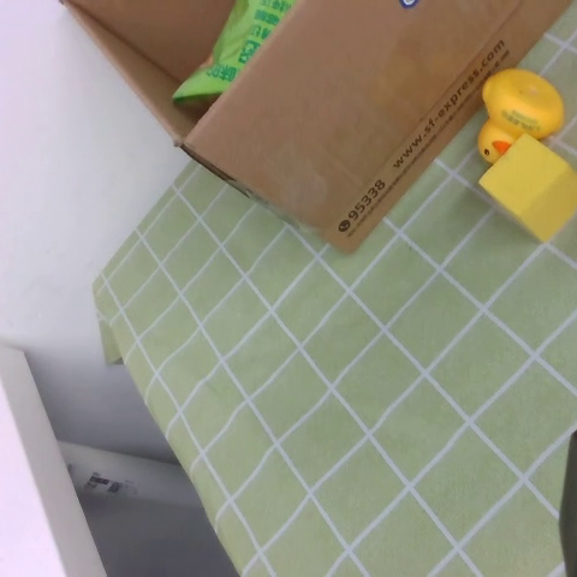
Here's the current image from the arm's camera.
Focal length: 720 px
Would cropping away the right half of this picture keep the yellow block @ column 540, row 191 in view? No.
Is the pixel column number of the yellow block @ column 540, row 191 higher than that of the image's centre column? Yes.
